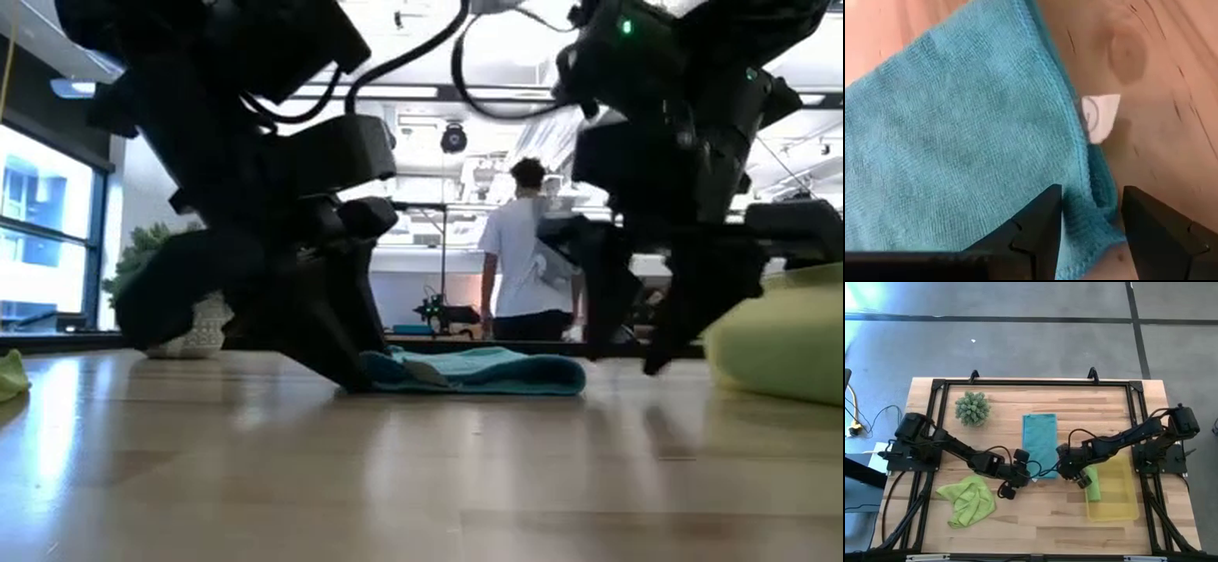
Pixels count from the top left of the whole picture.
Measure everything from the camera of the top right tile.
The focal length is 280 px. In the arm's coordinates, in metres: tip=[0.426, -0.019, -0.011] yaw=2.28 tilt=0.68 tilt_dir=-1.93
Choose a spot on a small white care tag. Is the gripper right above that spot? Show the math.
Small white care tag: pixel (1100, 117)
Where the gripper would land: (1098, 199)
Offset right in the picture ≈ 0.003 m
Offset up in the picture ≈ 0.032 m
Picture right, in the arm's axes = (cos(yaw), sin(yaw)) = (cos(2.28), sin(2.28)) = (-0.651, 0.759)
Picture up, in the arm's axes = (-sin(yaw), cos(yaw)) = (-0.759, -0.651)
Move = offset right * picture right + offset up * picture up = 0.003 * (-0.651, 0.759) + 0.032 * (-0.759, -0.651) = (-0.026, -0.019) m
New position = tip + move = (0.426, -0.019) + (-0.026, -0.019) = (0.400, -0.038) m
Distance to move = sqrt((-0.026)^2 + (-0.019)^2) = 0.032 m
Lined up (within 0.02 m)? 0.032 >= 0.02, so no
